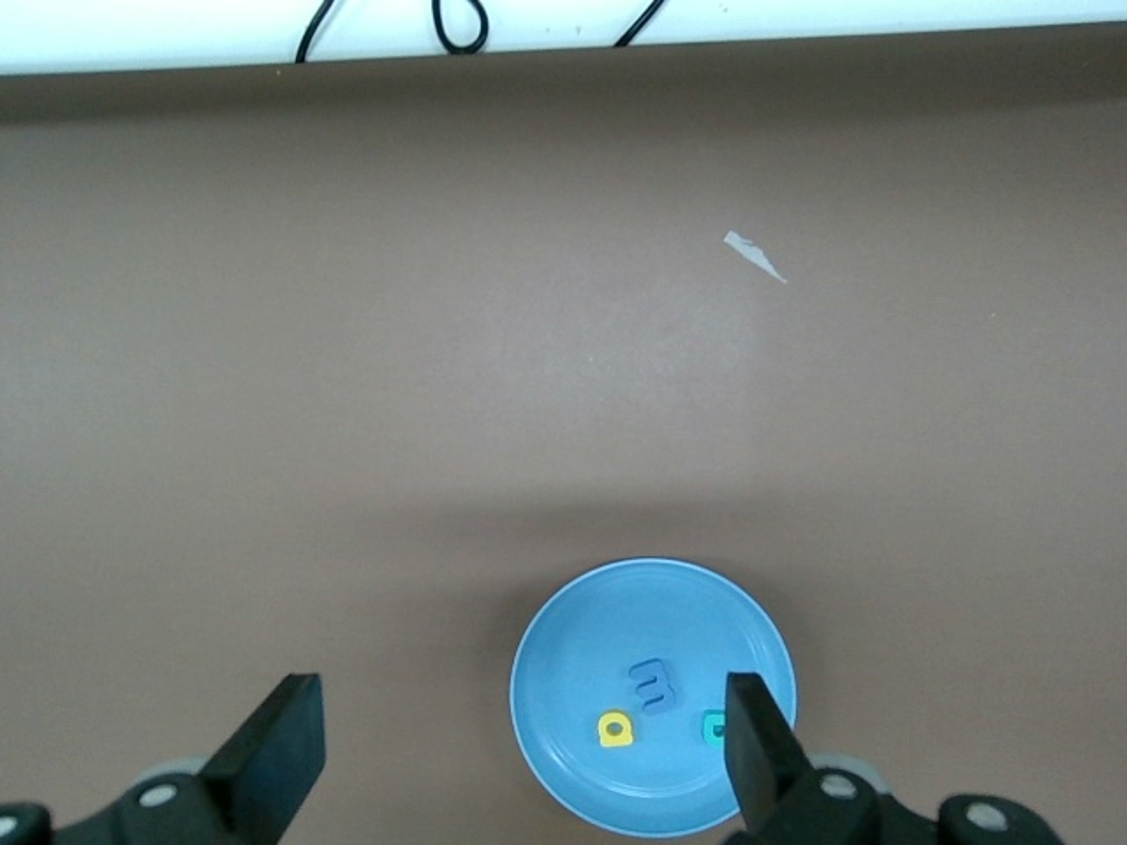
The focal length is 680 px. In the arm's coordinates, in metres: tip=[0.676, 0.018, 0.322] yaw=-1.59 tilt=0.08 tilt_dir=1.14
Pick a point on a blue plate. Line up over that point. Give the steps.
Blue plate: at (627, 655)
Spot straight below the gripper: (588, 490)
Gap right in the picture ≈ 0.026 m
Gap up in the picture ≈ -0.119 m
Picture right, in the arm's axes = (cos(yaw), sin(yaw)) = (cos(-1.59), sin(-1.59)) = (-0.019, -1.000)
Picture up, in the arm's axes = (-sin(yaw), cos(yaw)) = (1.000, -0.019)
Move = gap right × picture right + gap up × picture up = 0.026 × (-0.019, -1.000) + (-0.119) × (1.000, -0.019) = (-0.119, -0.024) m
Target = tip + move = (0.676, 0.018) + (-0.119, -0.024) = (0.557, -0.006) m
Distance to move = √((-0.119)² + (-0.024)²) = 0.121 m
Lined up before the move (within 0.02 m)? 0.121 ≥ 0.02, so no
